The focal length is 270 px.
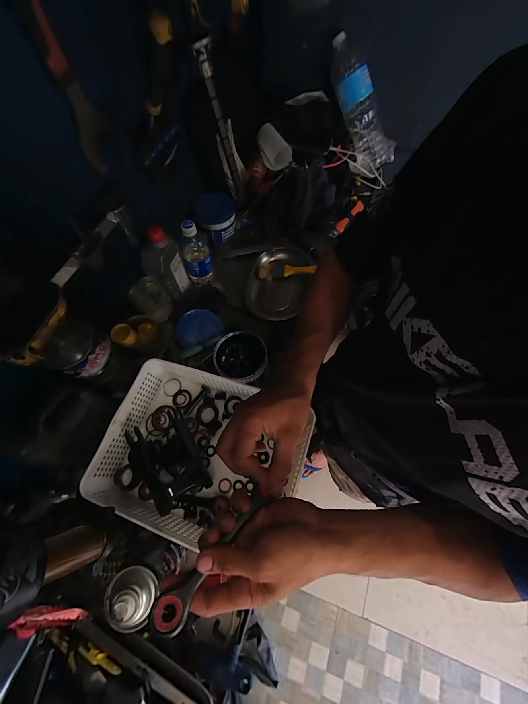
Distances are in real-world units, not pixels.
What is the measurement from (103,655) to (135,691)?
0.212 ft

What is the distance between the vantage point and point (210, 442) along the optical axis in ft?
1.687

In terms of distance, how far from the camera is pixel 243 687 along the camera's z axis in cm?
37.9

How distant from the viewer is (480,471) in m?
0.217

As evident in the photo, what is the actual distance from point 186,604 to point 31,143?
529 millimetres

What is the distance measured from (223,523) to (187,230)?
528 millimetres

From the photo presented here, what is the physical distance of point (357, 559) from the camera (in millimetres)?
260

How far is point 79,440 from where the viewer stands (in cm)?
44.3

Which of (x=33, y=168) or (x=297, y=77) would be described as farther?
(x=297, y=77)

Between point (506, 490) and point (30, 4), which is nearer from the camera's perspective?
point (506, 490)

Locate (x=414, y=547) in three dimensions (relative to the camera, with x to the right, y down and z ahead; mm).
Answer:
(159, 206, 283)

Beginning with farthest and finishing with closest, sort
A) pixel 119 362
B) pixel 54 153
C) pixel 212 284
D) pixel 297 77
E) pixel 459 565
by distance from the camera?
pixel 297 77 → pixel 212 284 → pixel 119 362 → pixel 54 153 → pixel 459 565

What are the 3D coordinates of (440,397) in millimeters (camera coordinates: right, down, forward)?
(153, 39, 233)

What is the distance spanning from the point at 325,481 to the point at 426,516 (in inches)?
42.38

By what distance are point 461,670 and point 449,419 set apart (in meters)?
1.520

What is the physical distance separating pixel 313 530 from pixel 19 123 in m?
0.546

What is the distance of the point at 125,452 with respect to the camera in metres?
0.507

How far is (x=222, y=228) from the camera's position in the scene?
0.698 metres

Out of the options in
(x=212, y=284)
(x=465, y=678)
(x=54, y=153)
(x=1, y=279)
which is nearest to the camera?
(x=1, y=279)

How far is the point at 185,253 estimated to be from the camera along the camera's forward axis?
65.4 centimetres

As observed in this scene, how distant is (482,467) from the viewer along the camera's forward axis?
21.5cm

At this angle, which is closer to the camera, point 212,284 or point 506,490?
point 506,490

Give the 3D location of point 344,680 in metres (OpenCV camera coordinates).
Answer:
(0.310, 1.258, 1.033)
